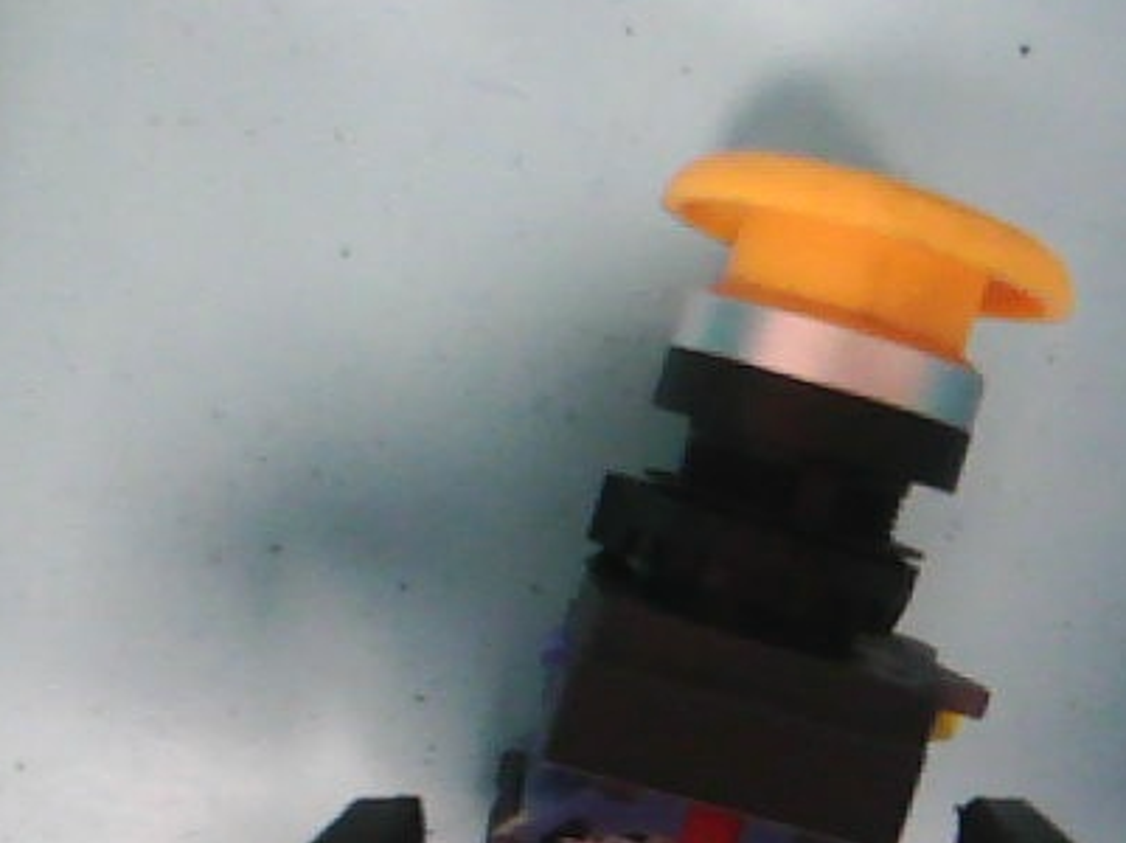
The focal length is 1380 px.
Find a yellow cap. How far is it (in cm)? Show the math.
Position in the image: (871, 254)
Opposite edges: (665, 196), (1070, 311)
Apparent size = √((1070 − 665)² + (311 − 196)²) = 421 px
Real size ≈ 4.0 cm
Depth = focal length × real size ÷ apparent size = 1380 × 4.0 ÷ 421 = 13.1 cm
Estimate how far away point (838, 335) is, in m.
0.118
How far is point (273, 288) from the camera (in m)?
0.146
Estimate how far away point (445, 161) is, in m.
0.146
